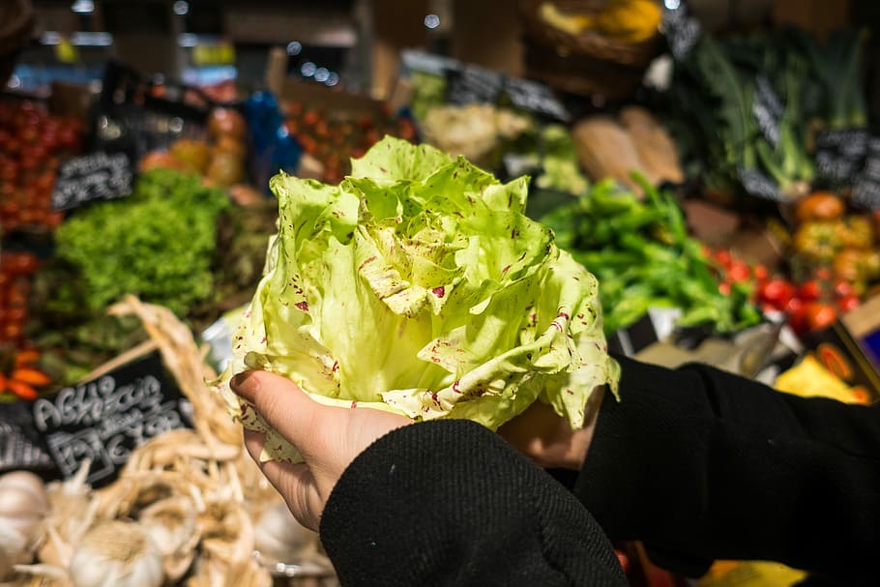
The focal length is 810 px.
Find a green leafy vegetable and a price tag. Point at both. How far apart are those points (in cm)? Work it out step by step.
Green leafy vegetable: at (421, 297), depth ~ 45.4 cm
Price tag: at (109, 418), depth ~ 72.4 cm
Gap in the image plane ~ 30.6 cm
Depth gap = 72.4 - 45.4 = 27.0 cm
Straight-line distance = sqrt(gap in the image plane**2 + depth gap**2) = sqrt(30.6**2 + 27.0**2) = 40.8 cm
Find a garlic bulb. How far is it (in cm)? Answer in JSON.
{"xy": [282, 536], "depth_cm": 64.4}
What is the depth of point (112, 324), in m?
0.938
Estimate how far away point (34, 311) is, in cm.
96.5
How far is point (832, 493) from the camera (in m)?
0.557
